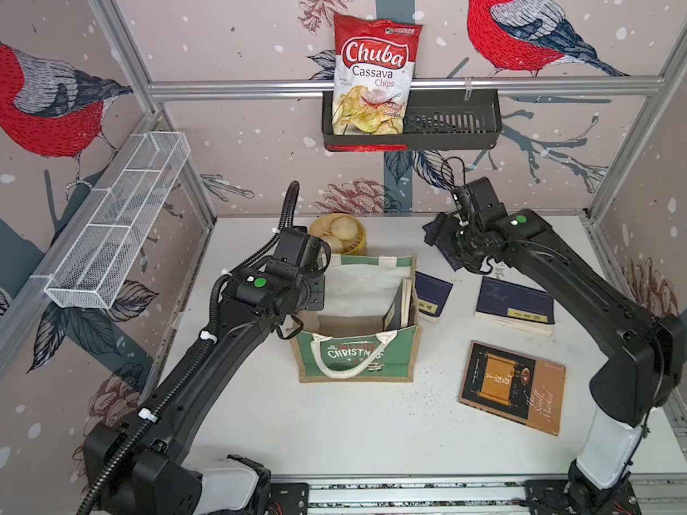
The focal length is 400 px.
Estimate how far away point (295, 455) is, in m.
0.817
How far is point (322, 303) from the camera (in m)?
0.709
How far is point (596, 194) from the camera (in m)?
1.221
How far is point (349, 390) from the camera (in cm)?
89.5
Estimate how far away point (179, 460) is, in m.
0.413
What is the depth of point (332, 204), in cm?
125.5
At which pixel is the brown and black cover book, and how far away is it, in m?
(509, 384), 0.878 m
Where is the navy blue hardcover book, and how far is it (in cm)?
(491, 300), 102.8 cm
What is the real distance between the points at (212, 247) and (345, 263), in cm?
53.3
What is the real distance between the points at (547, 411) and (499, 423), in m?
0.102
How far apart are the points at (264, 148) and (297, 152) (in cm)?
8.9
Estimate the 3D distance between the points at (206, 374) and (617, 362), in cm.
46.9
